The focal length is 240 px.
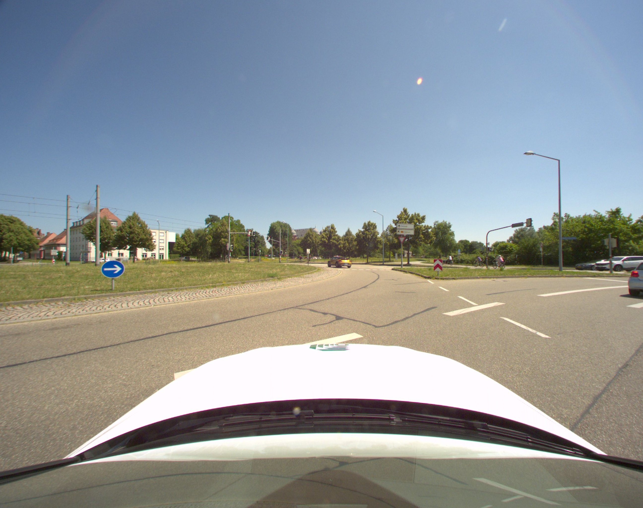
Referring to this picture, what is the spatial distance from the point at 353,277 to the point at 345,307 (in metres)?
8.66

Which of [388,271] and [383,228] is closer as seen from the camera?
[388,271]

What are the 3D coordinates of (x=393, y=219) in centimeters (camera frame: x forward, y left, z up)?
(4498, -1256, 611)

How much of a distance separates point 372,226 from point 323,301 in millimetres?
44517

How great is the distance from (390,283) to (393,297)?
13.9 ft

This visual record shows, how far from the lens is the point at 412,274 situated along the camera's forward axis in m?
17.7

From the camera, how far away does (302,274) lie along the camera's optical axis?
16572mm

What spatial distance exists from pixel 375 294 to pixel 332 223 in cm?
5055

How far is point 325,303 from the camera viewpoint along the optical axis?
24.2 feet

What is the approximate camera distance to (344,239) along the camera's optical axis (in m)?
63.9

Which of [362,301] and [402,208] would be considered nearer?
[362,301]

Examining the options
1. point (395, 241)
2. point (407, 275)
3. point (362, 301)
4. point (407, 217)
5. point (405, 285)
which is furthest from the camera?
point (395, 241)

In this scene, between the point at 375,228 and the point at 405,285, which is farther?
the point at 375,228

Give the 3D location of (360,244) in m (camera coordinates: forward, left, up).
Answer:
(51.51, -7.34, 1.64)

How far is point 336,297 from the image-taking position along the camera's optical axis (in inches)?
333

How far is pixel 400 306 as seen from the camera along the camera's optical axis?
7.03 m

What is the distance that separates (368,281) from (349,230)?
52630 millimetres

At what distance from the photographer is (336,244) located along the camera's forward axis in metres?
57.5

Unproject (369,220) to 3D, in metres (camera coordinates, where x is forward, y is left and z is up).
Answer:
(51.00, -9.16, 6.65)

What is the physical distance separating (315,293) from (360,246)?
42916 millimetres

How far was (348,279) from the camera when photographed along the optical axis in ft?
46.9

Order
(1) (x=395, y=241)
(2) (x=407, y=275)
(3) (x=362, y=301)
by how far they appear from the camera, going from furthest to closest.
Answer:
(1) (x=395, y=241) → (2) (x=407, y=275) → (3) (x=362, y=301)

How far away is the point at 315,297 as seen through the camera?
8.49 m
